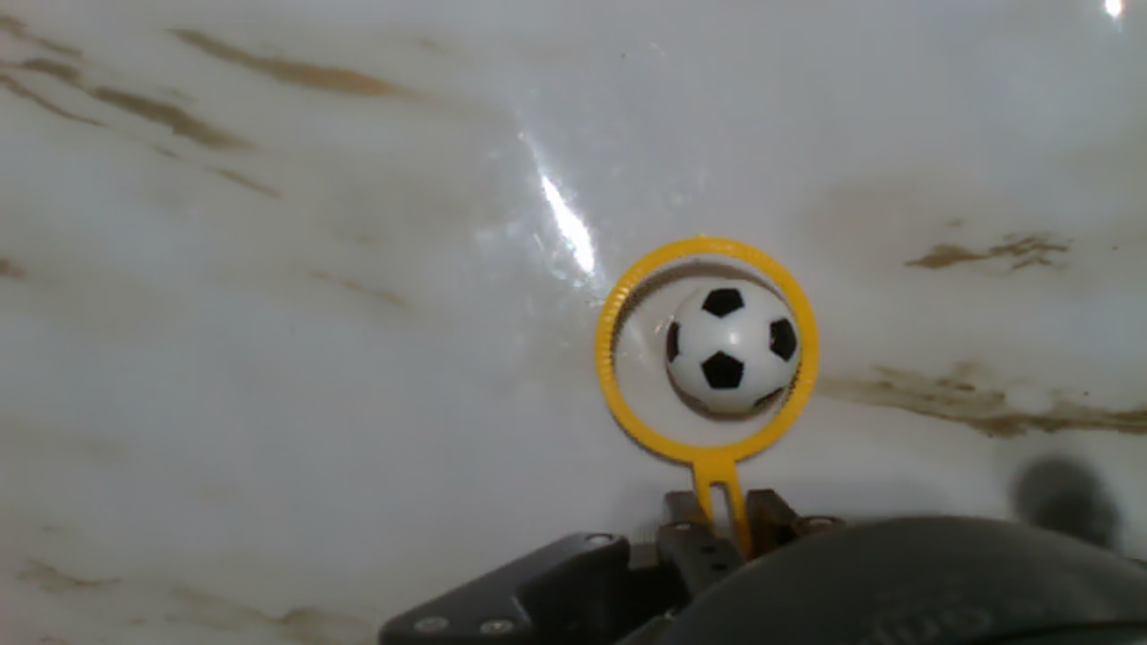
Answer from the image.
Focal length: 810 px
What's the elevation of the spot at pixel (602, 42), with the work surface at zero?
0.0 cm.
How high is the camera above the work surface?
23.5 cm.
